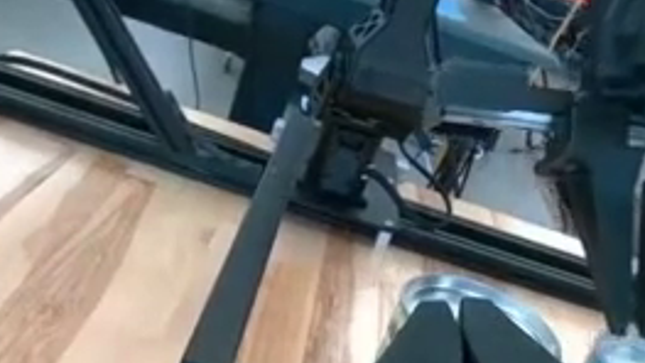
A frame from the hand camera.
The point at (82,347) and the point at (77,153): which is further from the camera? point at (77,153)
Judging from the image, how far is the point at (77,153) from the point at (82,347)? [meters] Number only. 0.271
camera to the point at (153,114) longer than camera to the point at (234,13)? Write 1 for yes and 0 for no. 0
which one is more distant the point at (246,288) or the point at (329,74) point at (329,74)
In this picture, how far from the camera is the point at (219,20)? [meters] Number only. 1.111
